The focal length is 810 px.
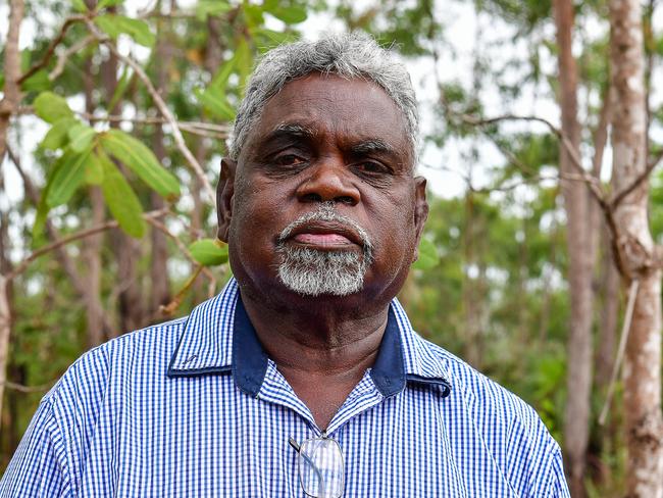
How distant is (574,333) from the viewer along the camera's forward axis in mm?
7332

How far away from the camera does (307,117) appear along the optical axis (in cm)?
161

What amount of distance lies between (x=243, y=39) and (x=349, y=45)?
3.69 ft

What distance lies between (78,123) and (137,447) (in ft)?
3.65

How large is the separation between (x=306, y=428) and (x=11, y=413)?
21.5 ft

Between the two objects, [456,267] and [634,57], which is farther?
[456,267]

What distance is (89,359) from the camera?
1565mm

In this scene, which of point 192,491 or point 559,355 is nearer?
point 192,491

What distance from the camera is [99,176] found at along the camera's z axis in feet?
7.48

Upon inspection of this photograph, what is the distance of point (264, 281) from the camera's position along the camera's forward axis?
157 cm

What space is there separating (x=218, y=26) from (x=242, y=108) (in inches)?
218

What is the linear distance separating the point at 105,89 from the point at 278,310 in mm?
5674

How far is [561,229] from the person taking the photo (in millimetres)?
14984

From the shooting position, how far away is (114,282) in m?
8.68

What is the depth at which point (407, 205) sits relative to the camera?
1689 mm

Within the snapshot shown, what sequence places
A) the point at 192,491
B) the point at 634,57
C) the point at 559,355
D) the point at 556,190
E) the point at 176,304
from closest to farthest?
the point at 192,491
the point at 176,304
the point at 634,57
the point at 556,190
the point at 559,355

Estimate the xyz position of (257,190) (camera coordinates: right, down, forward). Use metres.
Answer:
(-0.15, -0.12, 1.61)

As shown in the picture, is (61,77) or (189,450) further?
(61,77)

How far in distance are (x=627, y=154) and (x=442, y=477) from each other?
192cm

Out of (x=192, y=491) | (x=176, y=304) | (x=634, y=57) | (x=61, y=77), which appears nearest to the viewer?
(x=192, y=491)

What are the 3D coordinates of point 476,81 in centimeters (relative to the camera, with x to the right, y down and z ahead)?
(198, -229, 1102)

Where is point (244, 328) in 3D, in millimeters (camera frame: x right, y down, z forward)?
(-180, 163, 1669)

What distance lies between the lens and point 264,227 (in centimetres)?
158
